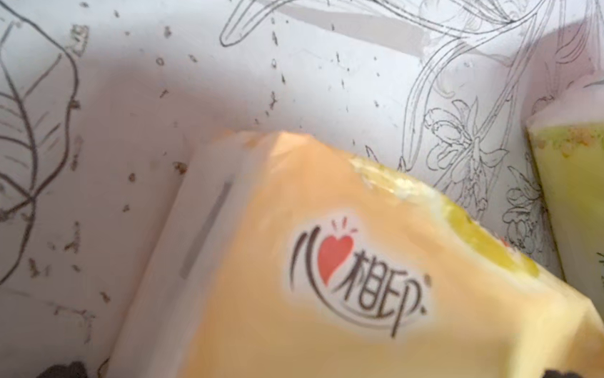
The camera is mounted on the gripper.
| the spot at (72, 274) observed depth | 102 mm |
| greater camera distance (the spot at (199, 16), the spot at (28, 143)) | the spot at (199, 16) |
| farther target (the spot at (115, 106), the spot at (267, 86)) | the spot at (267, 86) |
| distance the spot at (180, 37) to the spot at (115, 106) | 22 mm |
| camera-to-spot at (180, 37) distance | 114 mm |
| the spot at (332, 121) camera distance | 142 mm |
